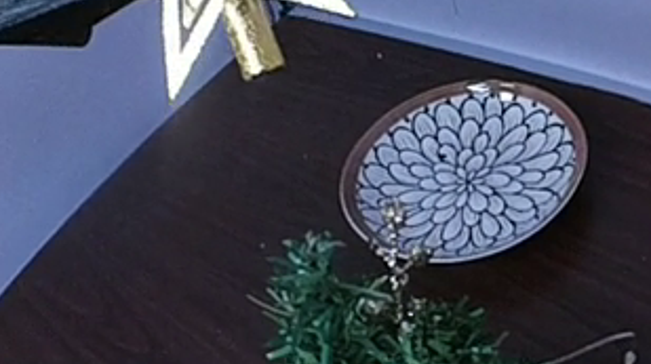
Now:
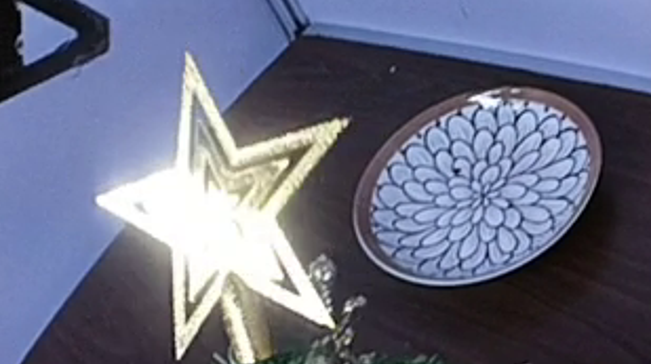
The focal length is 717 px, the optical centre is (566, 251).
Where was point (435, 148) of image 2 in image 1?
[421, 133]
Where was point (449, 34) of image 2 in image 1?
[437, 27]
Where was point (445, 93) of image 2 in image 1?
[434, 82]
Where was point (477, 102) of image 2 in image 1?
[467, 91]
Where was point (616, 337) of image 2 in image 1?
[594, 324]
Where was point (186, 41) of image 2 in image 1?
hidden
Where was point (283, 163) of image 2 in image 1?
moved
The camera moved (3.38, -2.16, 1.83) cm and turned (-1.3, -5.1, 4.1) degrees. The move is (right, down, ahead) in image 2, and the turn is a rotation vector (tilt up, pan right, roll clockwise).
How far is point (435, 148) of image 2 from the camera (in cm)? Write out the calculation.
In image 1: (421, 133)
Lens distortion: small
Without the rotation = (421, 133) rotated by (1.3, 5.1, -4.1) degrees = (477, 126)
Shift in x = 477 - 435 = 42 px
Pixels from centre = 477 - 566 = -89 px
Depth = (focal length * move right - pixels from centre * move ahead) / shift = (717 * 3.38 - (-89) * 1.83) / 42 = (2423.46 - (-162.87)) / 42 = 2586.33 / 42 = 61.6 cm
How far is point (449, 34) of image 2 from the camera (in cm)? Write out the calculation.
In image 1: (437, 27)
Lens distortion: too large to triangulate
Estimated depth ~ 76.1 cm
